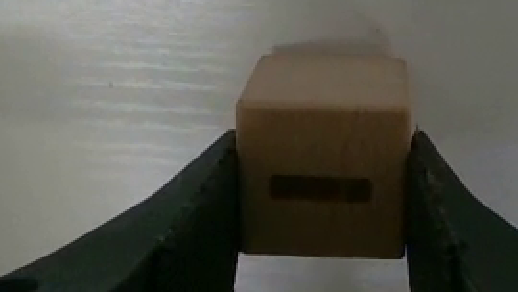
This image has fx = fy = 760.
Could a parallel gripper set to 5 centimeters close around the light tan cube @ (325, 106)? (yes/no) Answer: Yes
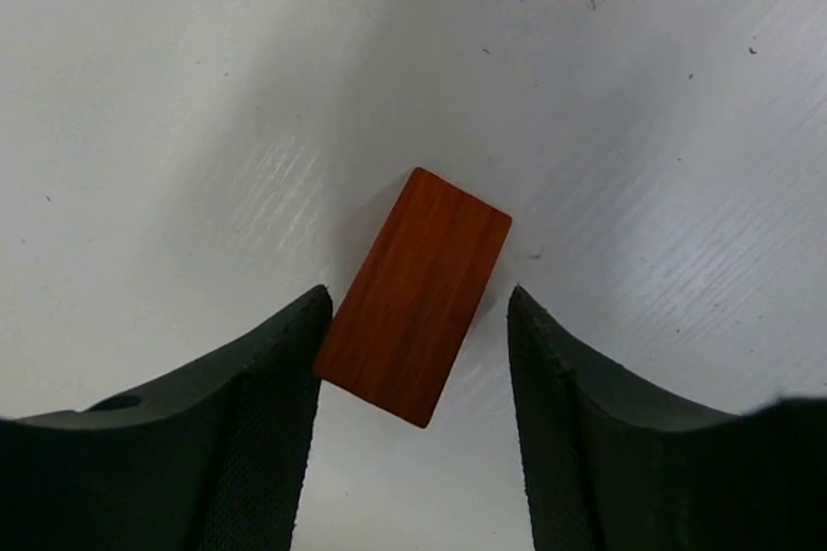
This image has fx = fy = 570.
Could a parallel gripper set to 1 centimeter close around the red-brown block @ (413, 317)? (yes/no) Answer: No
